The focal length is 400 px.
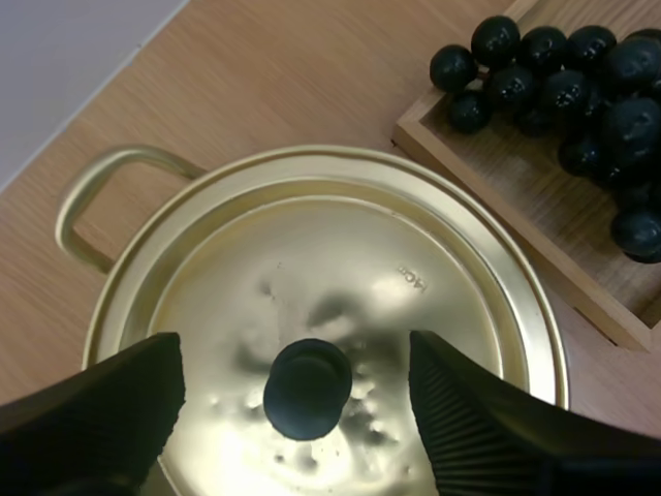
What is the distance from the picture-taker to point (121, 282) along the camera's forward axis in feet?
0.488

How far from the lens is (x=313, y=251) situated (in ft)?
0.491

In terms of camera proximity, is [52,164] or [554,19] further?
[52,164]

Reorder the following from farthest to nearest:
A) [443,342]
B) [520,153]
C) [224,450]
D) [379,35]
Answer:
[379,35] > [520,153] > [224,450] > [443,342]

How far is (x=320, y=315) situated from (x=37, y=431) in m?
0.091

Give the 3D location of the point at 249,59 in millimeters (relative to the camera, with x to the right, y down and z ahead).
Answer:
(-52, -110, 234)

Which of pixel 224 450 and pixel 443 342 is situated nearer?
pixel 443 342

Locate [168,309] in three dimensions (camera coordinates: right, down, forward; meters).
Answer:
(-0.065, 0.024, 0.153)

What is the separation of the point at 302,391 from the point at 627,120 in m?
0.156

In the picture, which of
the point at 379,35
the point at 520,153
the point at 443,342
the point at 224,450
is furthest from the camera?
the point at 379,35

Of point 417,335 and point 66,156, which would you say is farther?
point 66,156

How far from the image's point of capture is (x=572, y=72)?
16.3 cm

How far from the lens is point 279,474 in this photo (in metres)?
0.139

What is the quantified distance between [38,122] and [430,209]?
0.767 feet

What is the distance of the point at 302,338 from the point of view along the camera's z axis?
0.141 meters

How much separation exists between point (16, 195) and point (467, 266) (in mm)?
257

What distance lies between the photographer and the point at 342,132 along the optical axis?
226 millimetres

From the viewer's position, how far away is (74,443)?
0.069 metres

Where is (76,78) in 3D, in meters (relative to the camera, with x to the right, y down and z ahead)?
(-0.154, -0.100, 0.234)

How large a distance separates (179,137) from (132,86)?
4.4cm

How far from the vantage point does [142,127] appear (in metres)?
0.234

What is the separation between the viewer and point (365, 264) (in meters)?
0.147

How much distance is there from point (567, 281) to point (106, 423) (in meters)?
0.191
